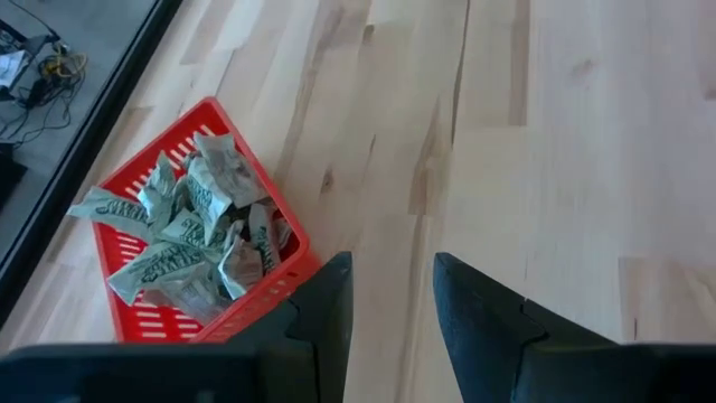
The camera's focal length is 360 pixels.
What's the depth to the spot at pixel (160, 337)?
20 centimeters.
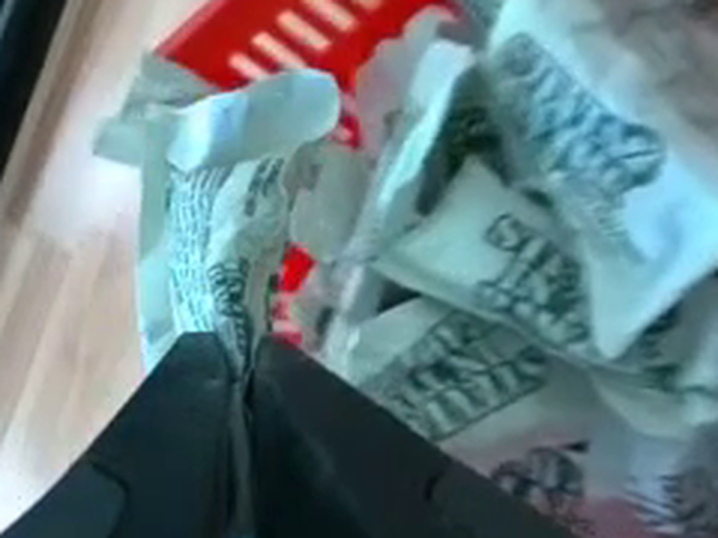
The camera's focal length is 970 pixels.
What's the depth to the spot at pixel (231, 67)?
20 centimeters.
